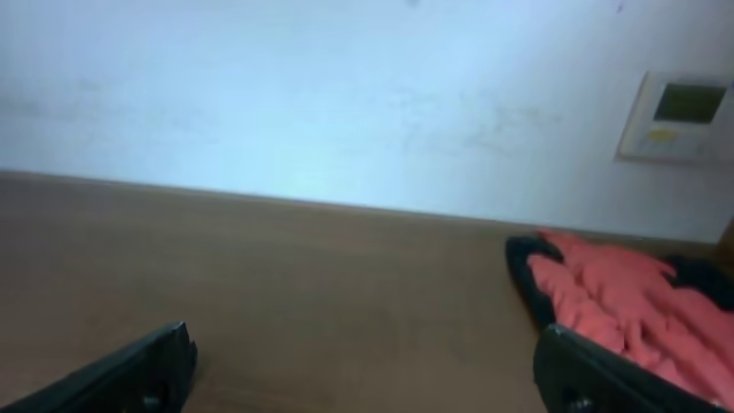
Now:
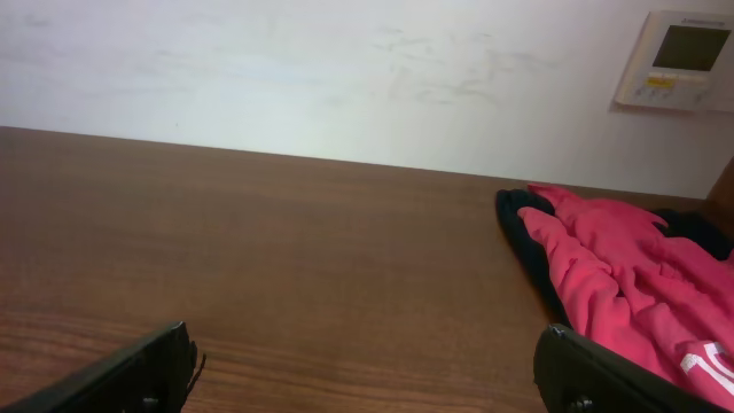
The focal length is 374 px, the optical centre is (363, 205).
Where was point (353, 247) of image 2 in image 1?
[371, 296]
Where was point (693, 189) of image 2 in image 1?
[703, 233]
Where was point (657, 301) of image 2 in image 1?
[662, 356]
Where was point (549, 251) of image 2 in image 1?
[556, 303]
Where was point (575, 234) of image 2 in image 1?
[582, 284]
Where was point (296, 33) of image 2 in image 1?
[318, 93]
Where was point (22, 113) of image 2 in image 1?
[70, 163]
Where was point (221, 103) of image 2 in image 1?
[248, 155]
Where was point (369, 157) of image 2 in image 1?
[385, 204]
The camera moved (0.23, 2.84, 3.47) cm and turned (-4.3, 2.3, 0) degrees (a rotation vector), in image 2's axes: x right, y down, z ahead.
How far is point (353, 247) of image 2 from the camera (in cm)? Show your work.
In image 1: (371, 296)
Lens distortion: small
Without the rotation = (371, 296) rotated by (4.3, -2.3, 0) degrees = (356, 267)
Shift in y = 267 - 247 = 20 px
Pixels from centre = 267 - 205 = 62 px
Depth = (focal length × move down - pixels from centre × move ahead) / shift = (374 × 2.84 - 62 × 3.47) / 20 = (1062.16 - 215.14) / 20 = 847.02 / 20 = 42.4 cm
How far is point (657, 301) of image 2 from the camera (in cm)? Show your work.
In image 1: (662, 356)
Lens distortion: small
Without the rotation = (662, 356) rotated by (4.3, -2.3, 0) degrees = (631, 320)
Shift in x = 631 - 657 = -26 px
Pixels from centre = 631 - 363 = 268 px
Depth = (focal length × move right - pixels from centre × move ahead) / shift = (374 × 0.23 - 268 × 3.47) / (-26) = (86.02 - 929.96) / (-26) = -843.94 / (-26) = 32.5 cm
